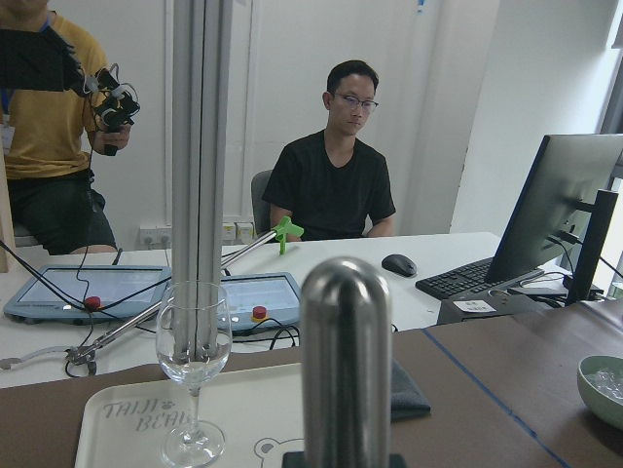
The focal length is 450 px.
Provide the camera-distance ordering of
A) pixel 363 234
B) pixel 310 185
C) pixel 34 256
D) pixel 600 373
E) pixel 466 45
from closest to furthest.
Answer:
pixel 600 373 < pixel 34 256 < pixel 310 185 < pixel 363 234 < pixel 466 45

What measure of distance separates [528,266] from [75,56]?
1.152 m

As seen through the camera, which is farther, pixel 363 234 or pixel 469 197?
pixel 469 197

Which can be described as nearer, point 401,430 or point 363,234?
point 401,430

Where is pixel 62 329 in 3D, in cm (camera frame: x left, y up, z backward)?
(49.3, -18.3, -89.5)

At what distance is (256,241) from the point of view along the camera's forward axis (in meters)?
1.229

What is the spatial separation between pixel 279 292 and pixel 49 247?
802 millimetres

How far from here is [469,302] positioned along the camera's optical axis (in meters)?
1.017

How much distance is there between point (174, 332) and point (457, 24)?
7.782ft

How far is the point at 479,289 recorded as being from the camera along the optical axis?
121.0 cm

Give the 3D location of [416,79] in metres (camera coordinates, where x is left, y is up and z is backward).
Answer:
(-0.593, 0.895, -2.581)

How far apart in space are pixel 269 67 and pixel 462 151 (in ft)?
3.698

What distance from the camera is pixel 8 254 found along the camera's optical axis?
110.3cm

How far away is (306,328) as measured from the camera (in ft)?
0.347

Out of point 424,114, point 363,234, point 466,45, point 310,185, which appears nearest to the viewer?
point 310,185

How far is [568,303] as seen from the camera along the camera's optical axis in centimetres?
108.0

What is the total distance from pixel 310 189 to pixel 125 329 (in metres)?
1.019

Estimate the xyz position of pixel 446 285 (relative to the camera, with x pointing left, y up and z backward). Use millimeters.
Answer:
(-360, -130, -1216)

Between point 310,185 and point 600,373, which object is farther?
point 310,185

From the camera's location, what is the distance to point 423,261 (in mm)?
1405

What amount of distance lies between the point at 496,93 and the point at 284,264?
160.0 centimetres

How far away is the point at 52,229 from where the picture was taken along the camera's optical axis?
1.399 m

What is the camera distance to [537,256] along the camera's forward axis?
1.053 meters
